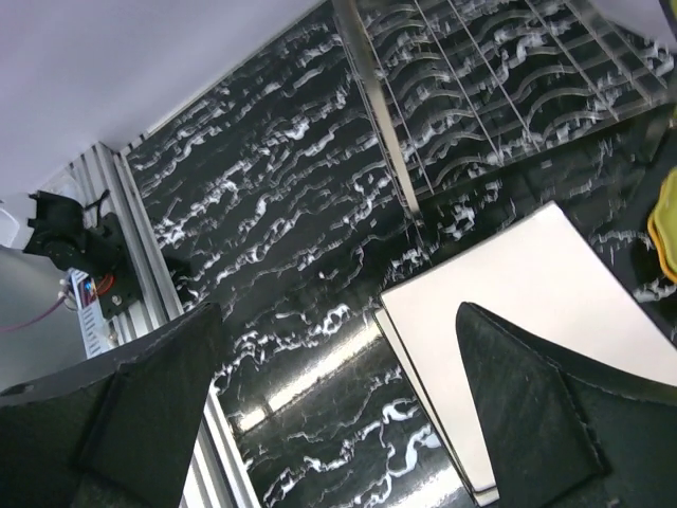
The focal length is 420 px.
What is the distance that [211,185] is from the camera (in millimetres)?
674

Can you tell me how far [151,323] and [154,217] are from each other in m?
0.189

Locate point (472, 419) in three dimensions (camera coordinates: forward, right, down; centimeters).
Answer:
(37.8, 11.9, 14.8)

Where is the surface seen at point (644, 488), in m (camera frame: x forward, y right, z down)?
(0.061, 0.045, 0.034)

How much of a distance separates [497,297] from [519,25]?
16.56 inches

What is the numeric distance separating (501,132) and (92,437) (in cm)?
55.5

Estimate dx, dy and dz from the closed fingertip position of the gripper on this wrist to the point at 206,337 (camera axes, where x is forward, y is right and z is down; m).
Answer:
(-0.015, -0.042, 0.006)

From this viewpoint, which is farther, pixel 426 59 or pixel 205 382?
pixel 426 59

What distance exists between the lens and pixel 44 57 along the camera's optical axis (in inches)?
27.23

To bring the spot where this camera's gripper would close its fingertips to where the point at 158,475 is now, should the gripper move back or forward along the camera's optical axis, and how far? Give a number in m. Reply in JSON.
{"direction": "back", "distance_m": 0.050}

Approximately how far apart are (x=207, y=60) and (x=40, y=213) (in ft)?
1.471

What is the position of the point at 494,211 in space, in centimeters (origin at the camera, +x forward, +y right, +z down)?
(49.2, 18.1, -5.6)

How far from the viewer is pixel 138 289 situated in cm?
63.4

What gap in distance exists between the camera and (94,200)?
0.764m

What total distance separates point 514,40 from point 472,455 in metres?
0.543

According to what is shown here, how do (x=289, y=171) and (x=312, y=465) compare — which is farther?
(x=289, y=171)

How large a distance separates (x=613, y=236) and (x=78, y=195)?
875 millimetres

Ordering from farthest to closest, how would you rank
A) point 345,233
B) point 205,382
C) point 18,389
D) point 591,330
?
1. point 345,233
2. point 591,330
3. point 205,382
4. point 18,389

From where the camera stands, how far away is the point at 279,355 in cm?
51.5

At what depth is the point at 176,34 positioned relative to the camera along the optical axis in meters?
0.765

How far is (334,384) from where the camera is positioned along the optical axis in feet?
1.565

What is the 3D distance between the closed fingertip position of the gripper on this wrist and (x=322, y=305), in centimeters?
37.5

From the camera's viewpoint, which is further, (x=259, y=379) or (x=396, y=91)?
(x=396, y=91)

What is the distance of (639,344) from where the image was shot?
35.8cm

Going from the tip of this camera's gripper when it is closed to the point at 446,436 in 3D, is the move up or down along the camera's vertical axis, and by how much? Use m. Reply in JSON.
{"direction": "down", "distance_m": 0.147}

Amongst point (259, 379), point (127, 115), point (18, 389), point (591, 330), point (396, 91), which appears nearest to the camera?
point (18, 389)

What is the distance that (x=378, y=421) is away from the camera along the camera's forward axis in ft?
1.458
